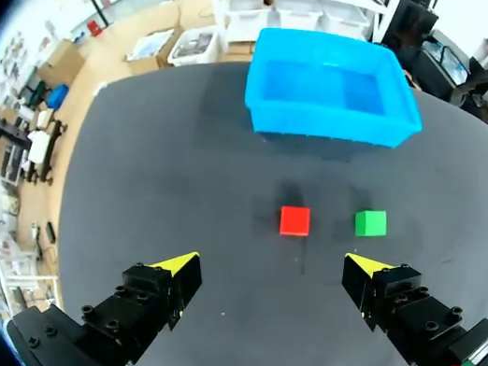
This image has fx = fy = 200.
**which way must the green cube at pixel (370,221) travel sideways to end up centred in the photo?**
left

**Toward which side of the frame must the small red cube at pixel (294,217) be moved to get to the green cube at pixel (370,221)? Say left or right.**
right

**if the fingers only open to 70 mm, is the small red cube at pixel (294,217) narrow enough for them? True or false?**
true

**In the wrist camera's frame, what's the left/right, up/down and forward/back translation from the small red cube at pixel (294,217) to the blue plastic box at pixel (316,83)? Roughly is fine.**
right by 49 mm / up by 201 mm / forward by 79 mm

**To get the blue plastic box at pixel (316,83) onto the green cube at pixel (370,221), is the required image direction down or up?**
down

